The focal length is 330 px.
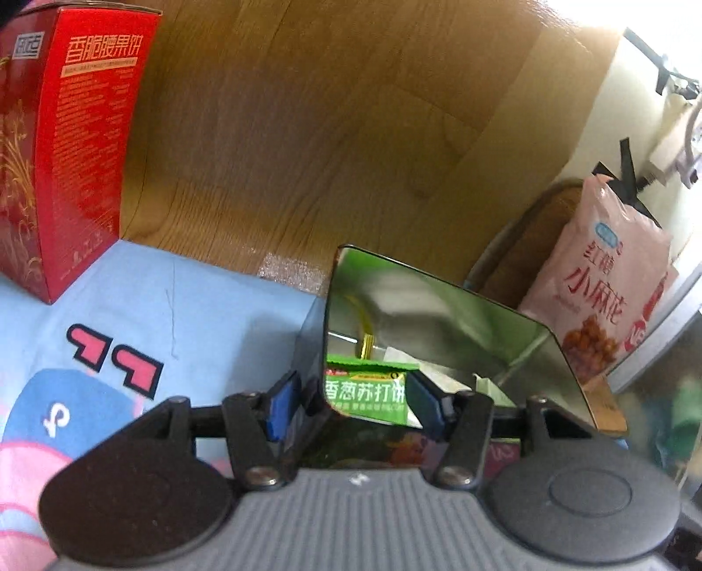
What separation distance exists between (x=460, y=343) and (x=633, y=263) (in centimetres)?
22.1

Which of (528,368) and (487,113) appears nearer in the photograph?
(487,113)

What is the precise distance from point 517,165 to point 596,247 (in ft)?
0.373

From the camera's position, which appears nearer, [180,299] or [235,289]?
[180,299]

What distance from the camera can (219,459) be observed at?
149 mm

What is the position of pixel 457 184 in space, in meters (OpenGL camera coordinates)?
(0.085, 0.101, -0.261)

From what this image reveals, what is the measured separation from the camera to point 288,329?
0.809ft

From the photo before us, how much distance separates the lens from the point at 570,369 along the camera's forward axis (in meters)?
0.218

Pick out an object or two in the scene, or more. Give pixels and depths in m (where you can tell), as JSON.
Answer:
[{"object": "green snack packet", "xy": [367, 395]}, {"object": "red carton", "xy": [66, 145]}, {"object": "blue patterned mat", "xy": [176, 316], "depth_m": 0.203}, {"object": "foil-lined box", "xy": [439, 334]}]

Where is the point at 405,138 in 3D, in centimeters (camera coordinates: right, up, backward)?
(3.6, 12.6, -23.0)

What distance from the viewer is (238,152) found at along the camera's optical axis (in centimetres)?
23.0

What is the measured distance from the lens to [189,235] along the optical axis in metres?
0.259

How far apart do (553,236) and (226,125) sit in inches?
12.77

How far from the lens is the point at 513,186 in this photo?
0.260 meters

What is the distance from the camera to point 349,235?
0.968ft

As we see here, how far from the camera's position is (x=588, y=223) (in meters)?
0.249

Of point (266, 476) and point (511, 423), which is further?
point (511, 423)

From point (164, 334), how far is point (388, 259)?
0.521 ft
